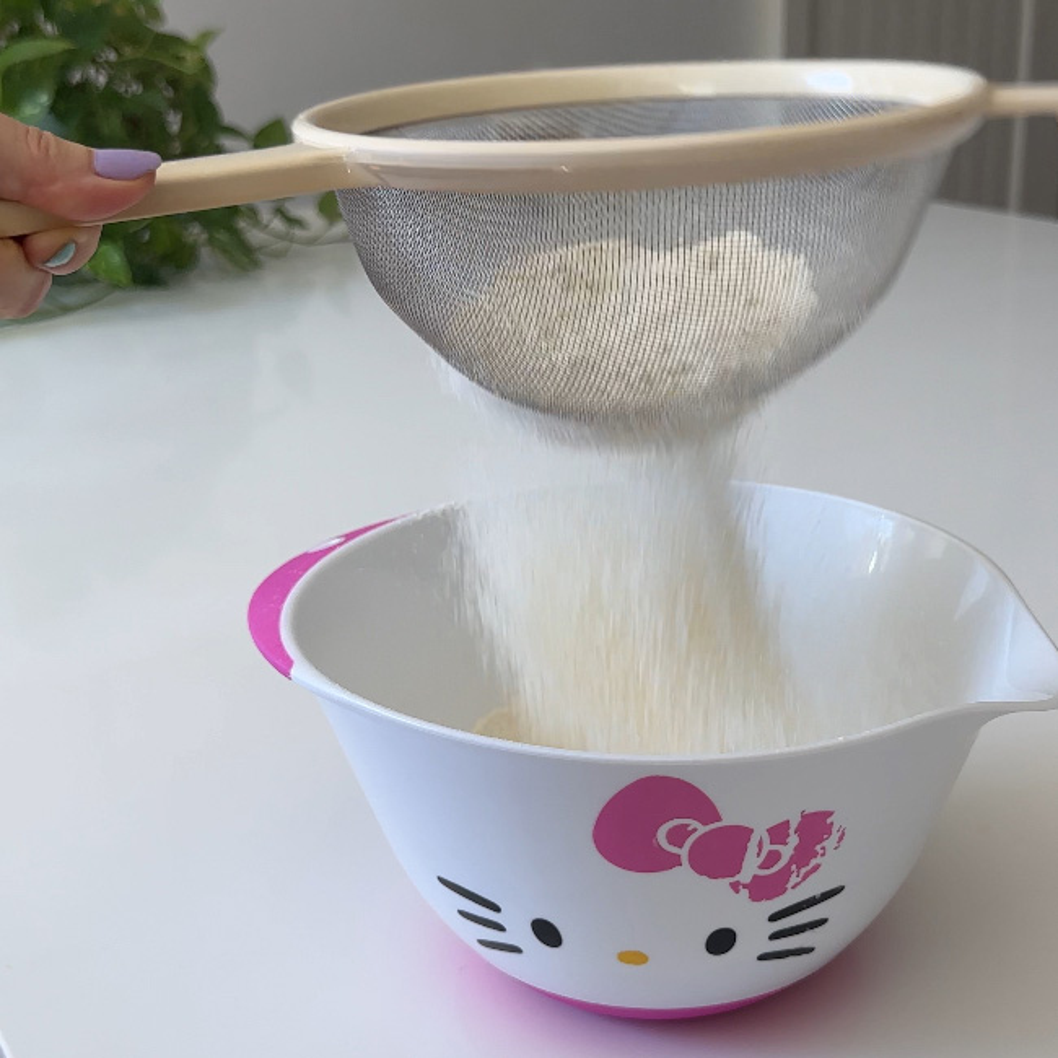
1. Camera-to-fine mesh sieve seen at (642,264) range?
Somewhere near 0.638 meters.
